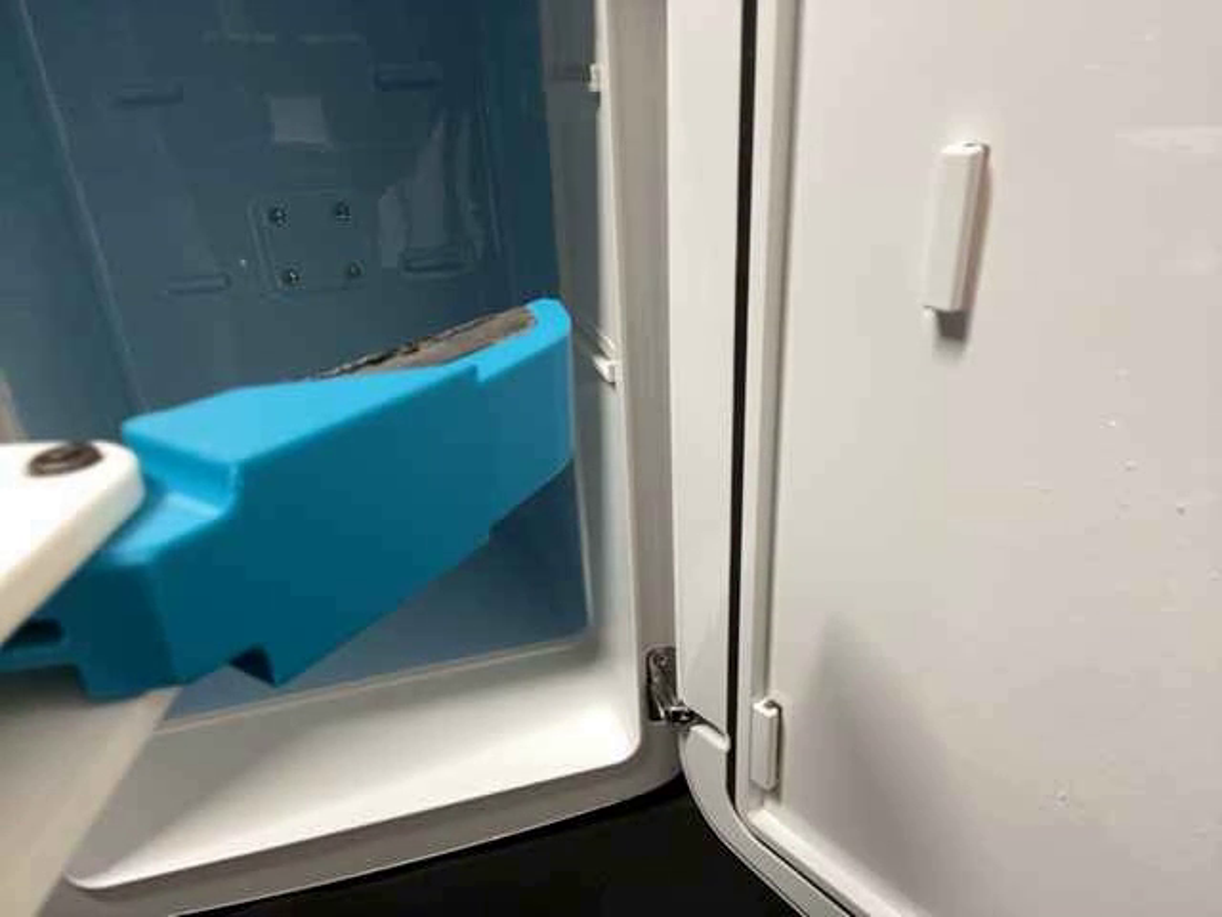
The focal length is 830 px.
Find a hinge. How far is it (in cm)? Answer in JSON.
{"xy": [669, 707], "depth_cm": 31.5}
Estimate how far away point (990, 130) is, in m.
0.169
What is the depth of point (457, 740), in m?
0.348
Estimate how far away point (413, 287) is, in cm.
43.9
